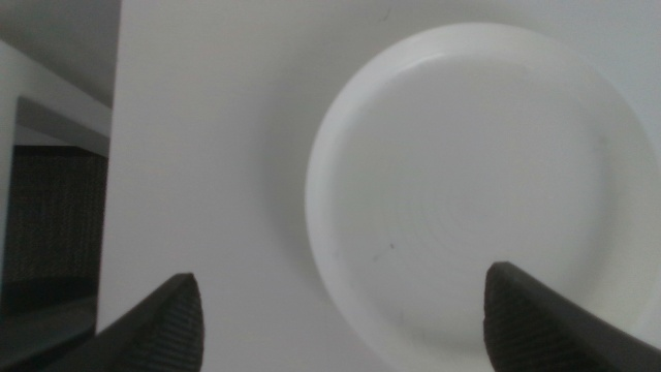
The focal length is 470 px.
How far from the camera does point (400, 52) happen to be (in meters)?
0.261

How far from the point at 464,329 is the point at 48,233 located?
1.005 m

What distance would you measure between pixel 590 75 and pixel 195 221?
0.232 m

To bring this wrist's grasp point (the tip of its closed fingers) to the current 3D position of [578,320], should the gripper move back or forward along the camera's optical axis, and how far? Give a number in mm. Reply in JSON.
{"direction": "back", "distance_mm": 33}

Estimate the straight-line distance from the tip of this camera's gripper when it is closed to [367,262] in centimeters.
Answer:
12.8

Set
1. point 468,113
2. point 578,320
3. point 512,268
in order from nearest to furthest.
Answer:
point 578,320 < point 512,268 < point 468,113

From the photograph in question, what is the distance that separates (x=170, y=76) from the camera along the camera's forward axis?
0.261 meters

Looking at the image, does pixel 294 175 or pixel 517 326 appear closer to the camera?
pixel 517 326

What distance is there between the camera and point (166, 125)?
0.256m

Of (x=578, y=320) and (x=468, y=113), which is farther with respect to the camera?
(x=468, y=113)

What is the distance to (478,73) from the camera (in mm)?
265

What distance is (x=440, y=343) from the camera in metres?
0.240

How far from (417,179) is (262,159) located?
85 mm

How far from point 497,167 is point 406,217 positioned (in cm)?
5.8

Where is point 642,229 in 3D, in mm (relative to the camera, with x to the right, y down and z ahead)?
(165, 22, 253)

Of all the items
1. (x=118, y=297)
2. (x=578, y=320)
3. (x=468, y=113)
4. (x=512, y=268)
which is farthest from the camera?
(x=468, y=113)

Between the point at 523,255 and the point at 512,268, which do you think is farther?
the point at 523,255

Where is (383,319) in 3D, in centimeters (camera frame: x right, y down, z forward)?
(2.5, 6.8, 24.1)

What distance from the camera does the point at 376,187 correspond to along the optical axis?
25.3cm

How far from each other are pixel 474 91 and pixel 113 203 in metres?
0.206

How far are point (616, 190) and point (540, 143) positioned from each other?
0.157 feet

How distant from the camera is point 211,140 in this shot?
25.6cm

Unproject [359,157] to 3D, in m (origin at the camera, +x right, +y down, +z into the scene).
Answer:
(0.013, -0.017, 0.255)

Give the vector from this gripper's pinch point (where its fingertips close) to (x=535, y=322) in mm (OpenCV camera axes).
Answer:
(35, -2, -27)

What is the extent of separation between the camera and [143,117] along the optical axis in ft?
0.842

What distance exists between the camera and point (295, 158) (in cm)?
25.4

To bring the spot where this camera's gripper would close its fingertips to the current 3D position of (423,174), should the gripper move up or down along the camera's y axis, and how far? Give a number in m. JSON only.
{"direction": "up", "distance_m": 0.036}
